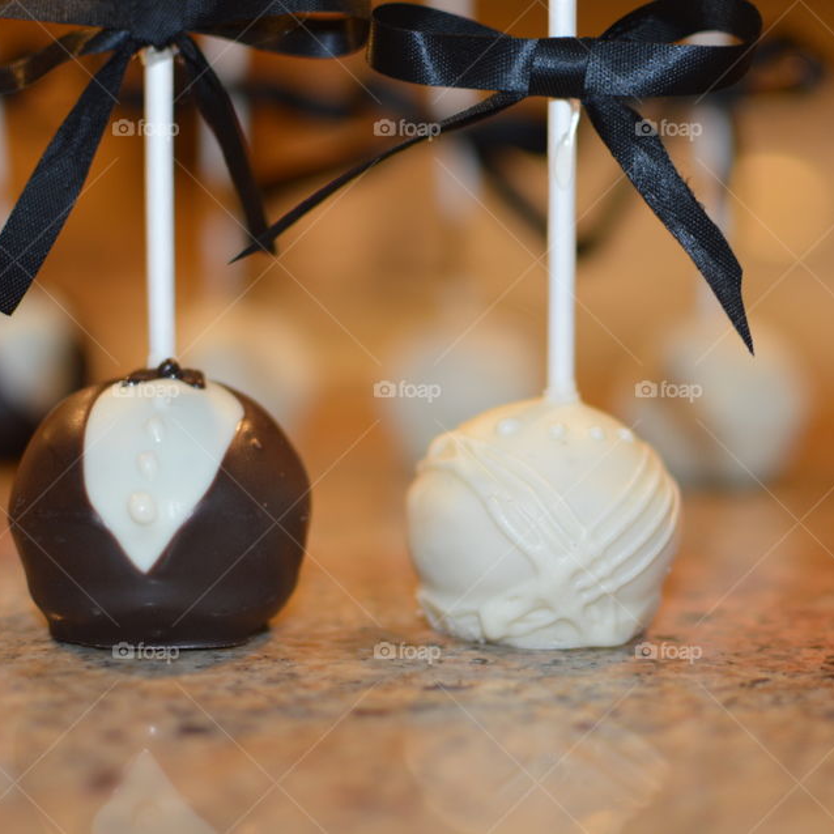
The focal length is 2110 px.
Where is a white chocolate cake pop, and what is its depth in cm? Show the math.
Location: (541, 528)
Edge pixels: (411, 528), (675, 528)
Size in pixels = 675 - 411 = 264 px
Physical size ≈ 3.7 cm
Depth = focal length × physical size / size in pixels = 2110 × 3.7 / 264 = 29.6 cm
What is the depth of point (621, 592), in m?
0.29
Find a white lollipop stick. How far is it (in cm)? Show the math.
Location: (158, 205)
Edge pixels: (158, 51), (161, 360)
Size in pixels = √((161 - 158)² + (360 - 51)²) = 309 px
Physical size ≈ 4.4 cm
Depth = focal length × physical size / size in pixels = 2110 × 4.4 / 309 = 30.0 cm
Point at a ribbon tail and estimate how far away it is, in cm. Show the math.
Location: (384, 156)
Edge pixels: (230, 260), (515, 93)
Size in pixels = √((515 - 230)² + (260 - 93)²) = 330 px
Physical size ≈ 4.6 cm
Depth = focal length × physical size / size in pixels = 2110 × 4.6 / 330 = 29.4 cm
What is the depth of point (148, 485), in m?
0.29
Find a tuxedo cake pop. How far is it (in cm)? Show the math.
Location: (158, 513)
Edge pixels: (9, 515), (307, 510)
Size in pixels = √((307 - 9)² + (515 - 510)²) = 298 px
Physical size ≈ 4.1 cm
Depth = focal length × physical size / size in pixels = 2110 × 4.1 / 298 = 29.0 cm
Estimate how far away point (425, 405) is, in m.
0.43
